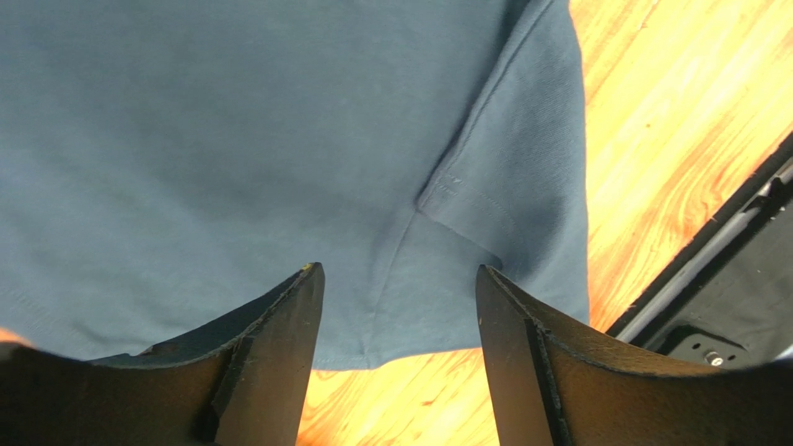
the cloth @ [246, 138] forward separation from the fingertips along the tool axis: 5.9 centimetres
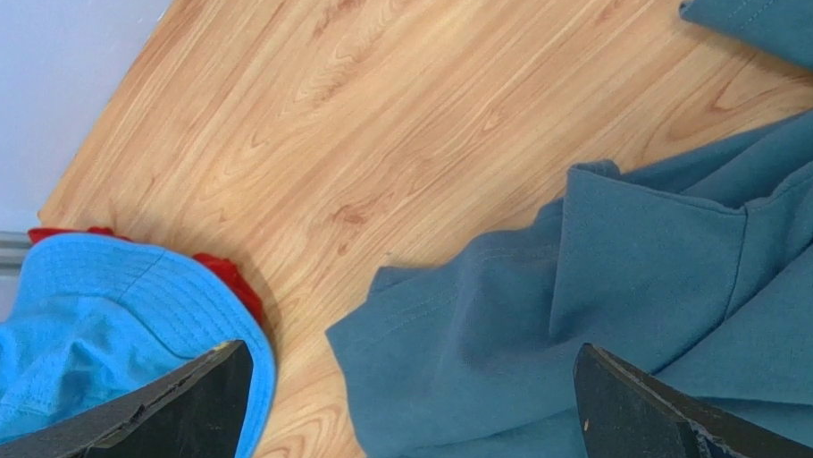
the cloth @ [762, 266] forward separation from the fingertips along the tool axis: 5.7 centimetres
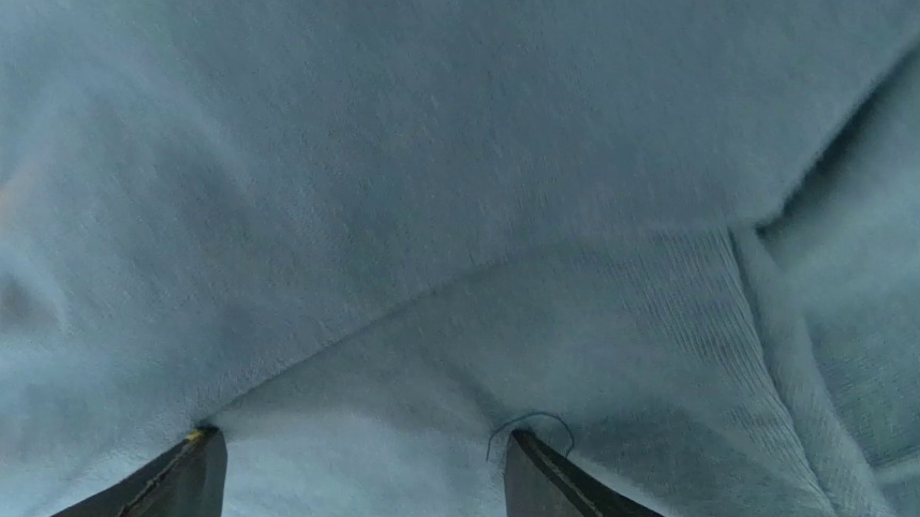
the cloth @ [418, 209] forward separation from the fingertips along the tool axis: 1.4 centimetres
